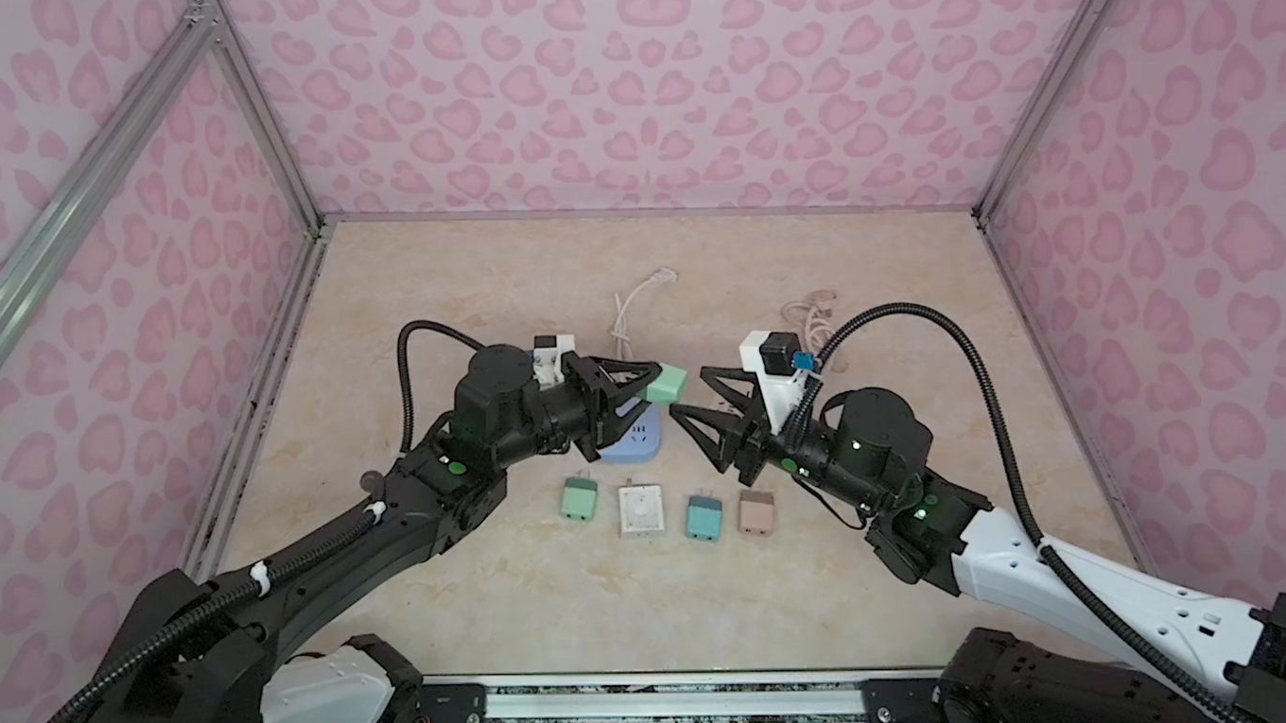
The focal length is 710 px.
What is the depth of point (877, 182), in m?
1.225
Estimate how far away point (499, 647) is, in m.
0.804
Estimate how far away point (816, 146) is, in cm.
117.0
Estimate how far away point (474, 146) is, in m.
1.156
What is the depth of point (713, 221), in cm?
122.4
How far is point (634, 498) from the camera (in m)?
0.878
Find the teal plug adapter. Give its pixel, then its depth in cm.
(703, 520), 87.2 cm
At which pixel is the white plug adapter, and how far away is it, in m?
(643, 511), 0.871 m
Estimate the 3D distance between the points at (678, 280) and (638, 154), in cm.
22.4
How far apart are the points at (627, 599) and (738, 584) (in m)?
0.135
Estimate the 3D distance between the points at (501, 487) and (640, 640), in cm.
32.2
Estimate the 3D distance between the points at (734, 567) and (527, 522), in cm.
26.1
